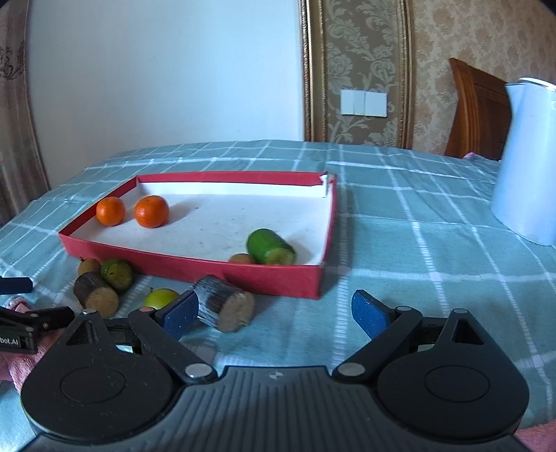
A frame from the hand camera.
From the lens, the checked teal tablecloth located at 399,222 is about 11.5 inches away.
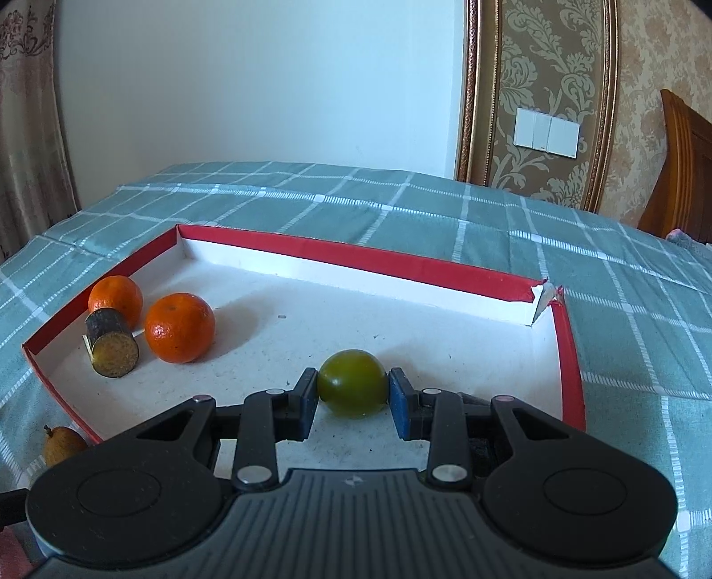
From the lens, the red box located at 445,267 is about 8.6 inches away.
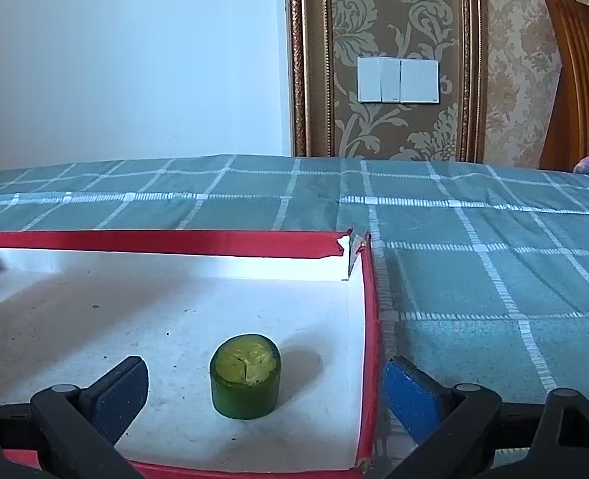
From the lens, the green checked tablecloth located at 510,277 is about 12.3 inches away.
